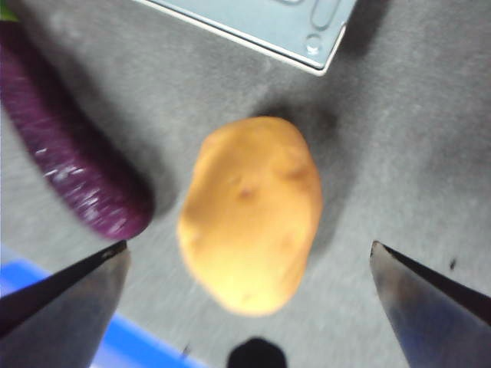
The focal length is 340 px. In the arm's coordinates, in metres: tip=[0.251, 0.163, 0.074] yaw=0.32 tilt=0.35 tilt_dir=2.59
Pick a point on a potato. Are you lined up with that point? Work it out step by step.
Potato: at (252, 212)
Spot straight below the gripper: (254, 245)
Gap right in the picture ≈ -0.002 m
Gap up in the picture ≈ 0.013 m
Picture right, in the arm's axes = (cos(yaw), sin(yaw)) = (cos(0.32), sin(0.32)) = (0.949, 0.315)
Picture up, in the arm's axes = (-sin(yaw), cos(yaw)) = (-0.315, 0.949)
Move = gap right × picture right + gap up × picture up = -0.002 × (0.949, 0.315) + 0.013 × (-0.315, 0.949) = (-0.006, 0.012) m
New position = tip + move = (0.251, 0.163) + (-0.006, 0.012) = (0.245, 0.175) m
Length of the move = √((-0.006)² + 0.012²) = 0.013 m
Lined up (within 0.02 m)? 0.013 < 0.02, so yes
